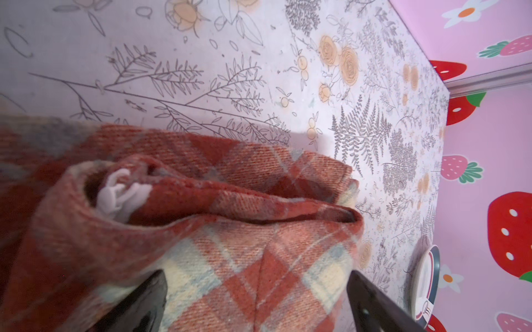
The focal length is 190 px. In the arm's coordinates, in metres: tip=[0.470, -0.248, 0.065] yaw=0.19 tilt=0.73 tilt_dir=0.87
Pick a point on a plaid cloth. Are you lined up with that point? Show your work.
Plaid cloth: pixel (242, 227)
Where the gripper would land if lowered straight down: (236, 264)
Error right in the picture ≈ 0.003 m
Error up in the picture ≈ 0.021 m
Picture right, in the arm's axes = (cos(yaw), sin(yaw)) = (cos(0.19), sin(0.19)) = (0.982, 0.189)
Picture up, in the arm's axes = (-sin(yaw), cos(yaw)) = (-0.189, 0.982)
Move = error right * picture right + error up * picture up = 0.003 * (0.982, 0.189) + 0.021 * (-0.189, 0.982) = (-0.001, 0.021) m
New position = tip + move = (0.470, -0.248) + (-0.001, 0.021) = (0.469, -0.227) m
Length of the move = sqrt((-0.001)^2 + 0.021^2) = 0.021 m
Lined up (within 0.02 m)? 0.021 >= 0.02, so no
